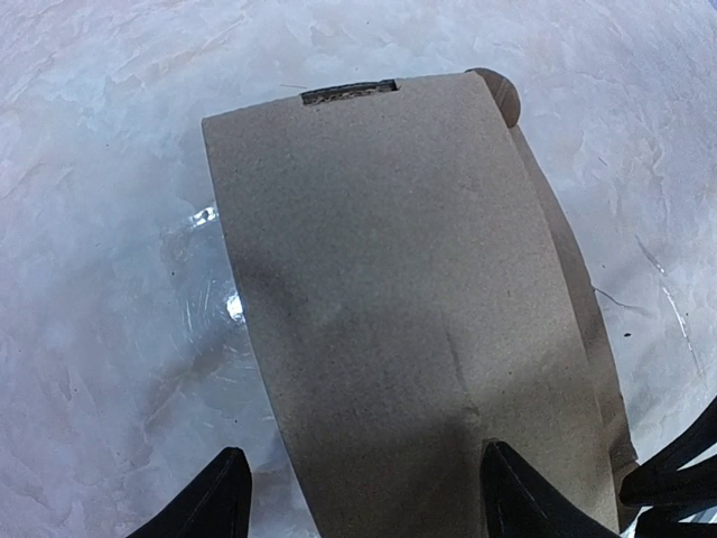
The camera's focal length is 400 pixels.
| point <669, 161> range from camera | 0.193 m |
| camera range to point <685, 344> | 0.170 m |
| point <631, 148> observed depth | 0.189 m |
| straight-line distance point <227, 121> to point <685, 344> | 0.249 m |
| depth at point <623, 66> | 0.205 m |
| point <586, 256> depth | 0.170 m |
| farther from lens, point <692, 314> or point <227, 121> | point <692, 314> |
